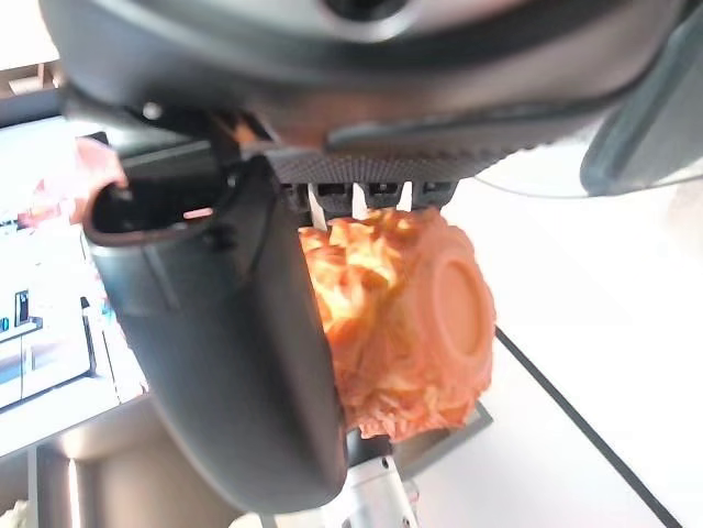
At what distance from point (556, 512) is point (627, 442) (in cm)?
21.3

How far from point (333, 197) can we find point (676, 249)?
62.6 cm

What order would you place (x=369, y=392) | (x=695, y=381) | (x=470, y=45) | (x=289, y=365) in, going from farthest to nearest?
1. (x=695, y=381)
2. (x=369, y=392)
3. (x=289, y=365)
4. (x=470, y=45)

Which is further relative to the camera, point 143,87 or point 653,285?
point 653,285

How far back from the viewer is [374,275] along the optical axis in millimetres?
100

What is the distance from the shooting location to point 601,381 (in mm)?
694

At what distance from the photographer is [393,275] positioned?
0.321 feet

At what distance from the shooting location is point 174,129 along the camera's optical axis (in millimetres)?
48

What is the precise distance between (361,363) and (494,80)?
0.237ft

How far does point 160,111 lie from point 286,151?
28 mm

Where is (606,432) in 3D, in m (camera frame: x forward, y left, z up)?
(0.725, -0.564, -0.350)

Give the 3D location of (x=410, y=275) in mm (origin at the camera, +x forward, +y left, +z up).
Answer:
(98, -18, 0)

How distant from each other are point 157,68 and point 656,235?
688 mm

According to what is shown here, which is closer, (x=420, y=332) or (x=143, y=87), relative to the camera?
(x=143, y=87)

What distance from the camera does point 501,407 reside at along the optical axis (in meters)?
0.793

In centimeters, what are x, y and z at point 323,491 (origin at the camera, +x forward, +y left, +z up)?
(7.9, 0.7, -5.2)

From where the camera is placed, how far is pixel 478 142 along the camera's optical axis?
0.182ft

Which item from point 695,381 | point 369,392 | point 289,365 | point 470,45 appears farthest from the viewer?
point 695,381

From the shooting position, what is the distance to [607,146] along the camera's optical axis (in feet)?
0.816

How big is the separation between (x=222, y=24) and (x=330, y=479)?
0.293ft

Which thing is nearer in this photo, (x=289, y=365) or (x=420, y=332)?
(x=289, y=365)

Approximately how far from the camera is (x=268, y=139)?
0.178 feet

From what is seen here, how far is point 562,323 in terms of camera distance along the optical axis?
72.5cm
